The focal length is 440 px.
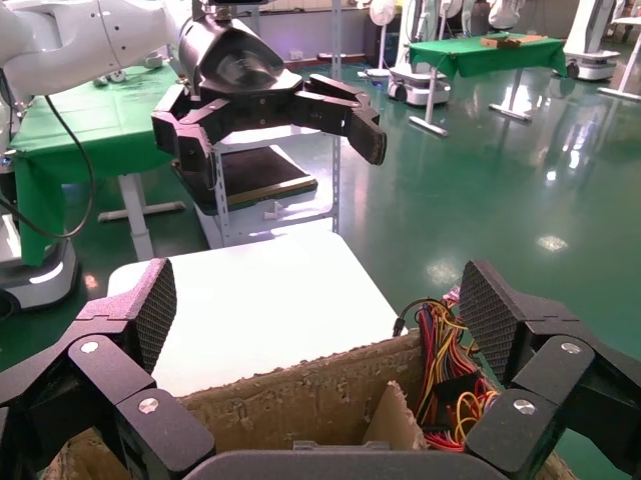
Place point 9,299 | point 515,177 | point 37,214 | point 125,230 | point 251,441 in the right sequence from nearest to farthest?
1. point 251,441
2. point 37,214
3. point 9,299
4. point 125,230
5. point 515,177

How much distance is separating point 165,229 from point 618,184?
2.793 metres

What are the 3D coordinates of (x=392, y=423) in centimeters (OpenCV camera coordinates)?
(6.9, 17.8, 42.6)

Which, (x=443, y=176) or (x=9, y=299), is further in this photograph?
(x=443, y=176)

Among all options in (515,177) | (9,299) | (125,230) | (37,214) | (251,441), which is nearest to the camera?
(251,441)

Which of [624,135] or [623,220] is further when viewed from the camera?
[624,135]

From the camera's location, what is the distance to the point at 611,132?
361.6cm

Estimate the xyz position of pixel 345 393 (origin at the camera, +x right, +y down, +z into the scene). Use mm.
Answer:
(25, 162, 460)

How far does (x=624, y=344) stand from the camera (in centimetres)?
172.3

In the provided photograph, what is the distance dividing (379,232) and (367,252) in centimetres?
21.0

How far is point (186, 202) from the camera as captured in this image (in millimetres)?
2707

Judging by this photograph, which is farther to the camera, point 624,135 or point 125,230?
point 624,135

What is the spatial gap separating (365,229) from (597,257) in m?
1.128

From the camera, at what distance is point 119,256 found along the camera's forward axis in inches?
86.89

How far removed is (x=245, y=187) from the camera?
1915 millimetres

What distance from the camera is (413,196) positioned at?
2.748 m

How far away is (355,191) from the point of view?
2.799 metres

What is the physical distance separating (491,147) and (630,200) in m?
1.002

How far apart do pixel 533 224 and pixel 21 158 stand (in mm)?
2392

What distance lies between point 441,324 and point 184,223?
7.323 ft

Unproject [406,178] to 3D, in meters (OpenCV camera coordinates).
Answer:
(0.564, -0.410, 2.968)

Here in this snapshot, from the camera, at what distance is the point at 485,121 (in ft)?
12.784

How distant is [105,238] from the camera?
2.349 meters
